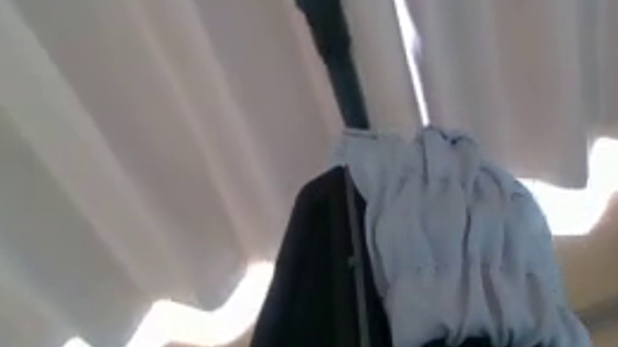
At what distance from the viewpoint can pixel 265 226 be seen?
1.21 m

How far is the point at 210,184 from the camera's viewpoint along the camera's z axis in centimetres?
113.0

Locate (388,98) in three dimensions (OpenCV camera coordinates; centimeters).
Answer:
(10.2, -9.6, 101.6)

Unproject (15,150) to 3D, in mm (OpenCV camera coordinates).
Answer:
(-374, -28, 993)

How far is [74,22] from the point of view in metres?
0.86

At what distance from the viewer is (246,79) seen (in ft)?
3.15

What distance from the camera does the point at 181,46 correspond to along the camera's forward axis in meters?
0.92

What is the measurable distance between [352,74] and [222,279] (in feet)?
2.49

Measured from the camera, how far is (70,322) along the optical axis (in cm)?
126.3

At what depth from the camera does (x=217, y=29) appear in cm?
89.7

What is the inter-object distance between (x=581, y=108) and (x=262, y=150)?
1.480ft

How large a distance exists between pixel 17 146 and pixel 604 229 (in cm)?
89.1

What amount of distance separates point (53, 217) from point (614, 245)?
2.803ft

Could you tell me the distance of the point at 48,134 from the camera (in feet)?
3.19

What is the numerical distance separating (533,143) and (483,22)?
258mm

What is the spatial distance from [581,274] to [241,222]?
538mm

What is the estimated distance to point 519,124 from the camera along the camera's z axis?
1106 mm

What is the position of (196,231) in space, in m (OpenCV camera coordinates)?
(-0.171, 0.088, 1.168)
